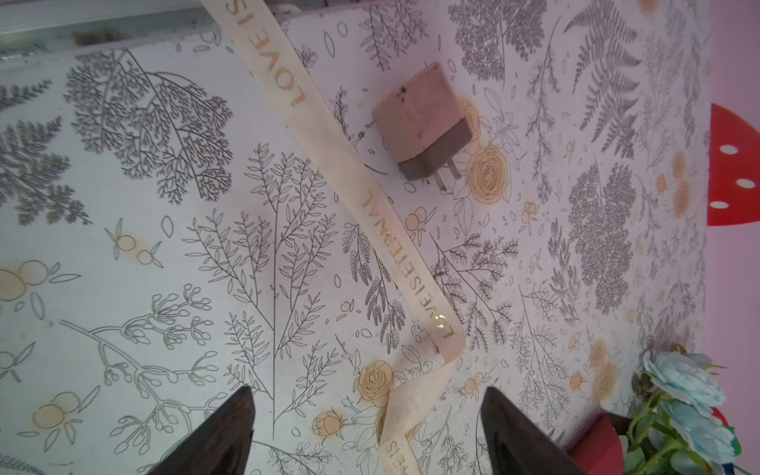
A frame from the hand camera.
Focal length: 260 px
When passing the bouquet near (677, 439) over to the cream ribbon near (265, 50), does the object travel leftward in the photo?
yes
Approaching the bouquet near (677, 439) to sweep it apart from the cream ribbon near (265, 50): come at it from the left or right, in camera terms?
left
